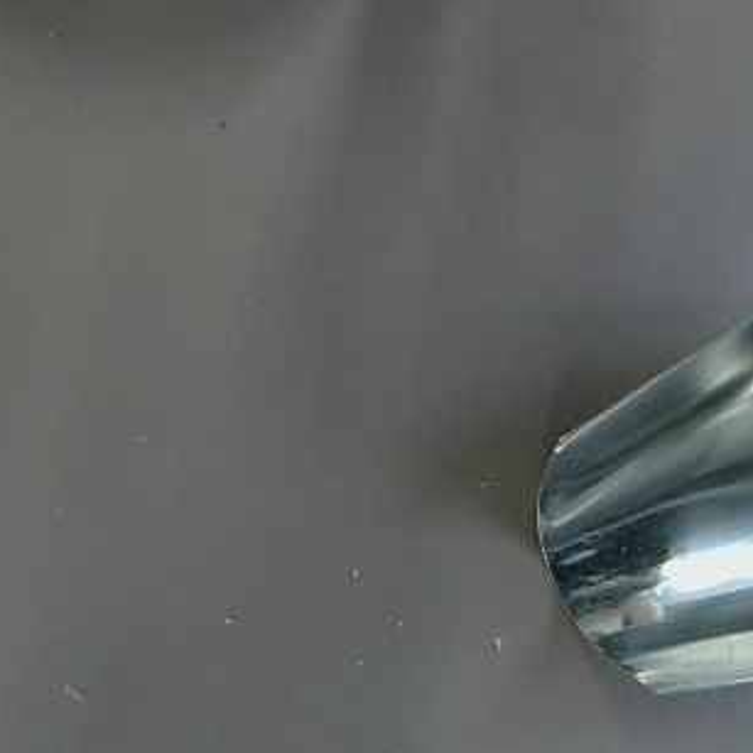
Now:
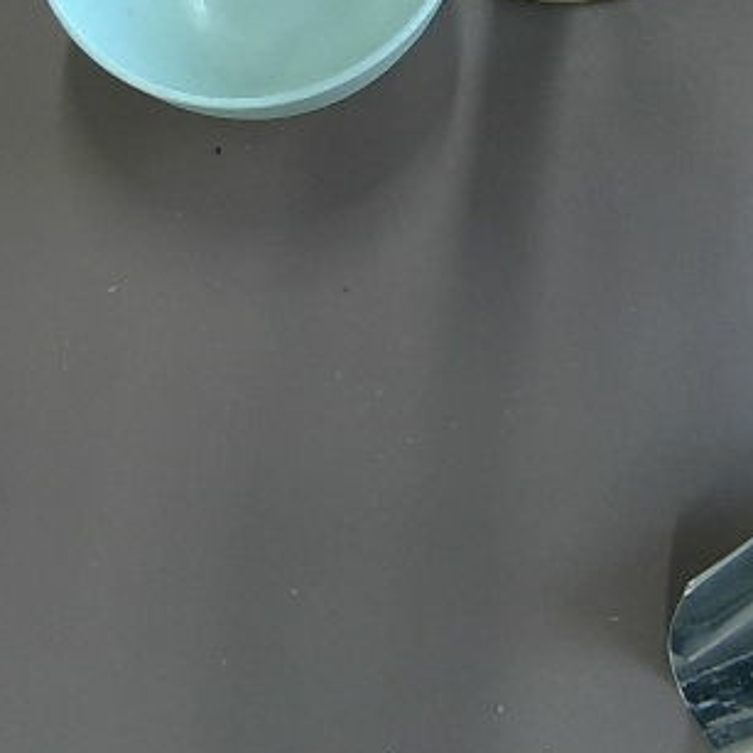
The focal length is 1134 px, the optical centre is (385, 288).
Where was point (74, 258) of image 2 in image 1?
out of view
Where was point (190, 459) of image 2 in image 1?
[41, 294]
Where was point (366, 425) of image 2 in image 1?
[235, 269]
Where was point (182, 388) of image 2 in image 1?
[39, 219]
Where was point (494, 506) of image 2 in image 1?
[364, 360]
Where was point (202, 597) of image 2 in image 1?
[43, 440]
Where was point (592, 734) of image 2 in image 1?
[450, 603]
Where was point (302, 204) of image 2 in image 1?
[184, 33]
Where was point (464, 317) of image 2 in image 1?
[348, 162]
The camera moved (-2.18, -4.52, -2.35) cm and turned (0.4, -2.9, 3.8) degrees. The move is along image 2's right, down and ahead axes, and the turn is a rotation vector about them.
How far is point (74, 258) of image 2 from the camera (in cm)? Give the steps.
Match in image 1: out of view, so can't triangulate
Depth ~ 38.3 cm
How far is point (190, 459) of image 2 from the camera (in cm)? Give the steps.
Match in image 1: (41, 294)
Lens distortion: small
Corrected for the turn = (41, 294) rotated by (-0.4, 2.9, -3.8) degrees = (104, 322)
Parallax in y = 322 - 459 = -137 px
Pixels from centre = 322 - 288 = 34 px
Depth = (focal length * move down - pixels from centre * move ahead) / parallax = (1134 * (-4.52) - 34 * (-2.35)) / (-137) = (-5125.68 - (-79.9)) / (-137) = -5045.78 / (-137) = 36.8 cm
